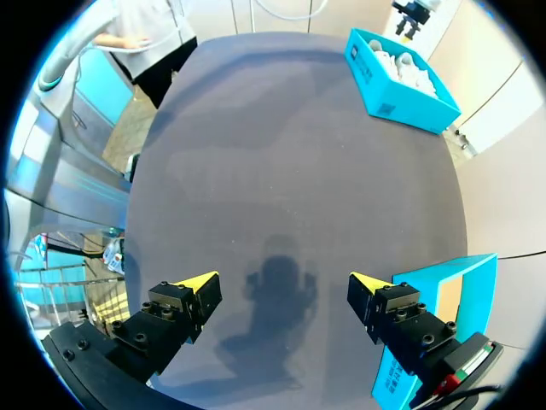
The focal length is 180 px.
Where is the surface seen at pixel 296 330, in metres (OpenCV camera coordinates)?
(0.023, 0.237, 0.295)

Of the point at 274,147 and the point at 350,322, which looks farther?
the point at 274,147

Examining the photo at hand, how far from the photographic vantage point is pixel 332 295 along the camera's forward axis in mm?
312

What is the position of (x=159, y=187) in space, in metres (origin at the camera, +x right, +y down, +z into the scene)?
(-0.299, -0.054, 0.353)

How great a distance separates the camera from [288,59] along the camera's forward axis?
457 millimetres

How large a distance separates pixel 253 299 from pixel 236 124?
0.389 m

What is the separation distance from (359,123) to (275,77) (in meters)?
0.282

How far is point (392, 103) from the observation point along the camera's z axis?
339 millimetres

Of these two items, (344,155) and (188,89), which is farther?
(188,89)

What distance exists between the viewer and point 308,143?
0.378m

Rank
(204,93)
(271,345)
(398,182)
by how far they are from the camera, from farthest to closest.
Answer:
(204,93)
(398,182)
(271,345)

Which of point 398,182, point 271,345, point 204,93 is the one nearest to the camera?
point 271,345

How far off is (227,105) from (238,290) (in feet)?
1.468

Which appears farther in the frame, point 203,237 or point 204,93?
point 204,93

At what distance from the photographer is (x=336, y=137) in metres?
0.384

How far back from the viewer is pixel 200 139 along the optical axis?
1.247ft

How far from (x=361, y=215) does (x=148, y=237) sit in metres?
0.479

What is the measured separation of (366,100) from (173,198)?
1.837ft

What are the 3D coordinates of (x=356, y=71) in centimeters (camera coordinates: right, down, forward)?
(23.0, -44.8, 41.7)

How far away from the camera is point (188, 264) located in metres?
0.319

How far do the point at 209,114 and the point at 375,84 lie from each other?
17.40 inches

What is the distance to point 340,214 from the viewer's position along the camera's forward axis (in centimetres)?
34.5

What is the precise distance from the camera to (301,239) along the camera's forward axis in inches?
13.17
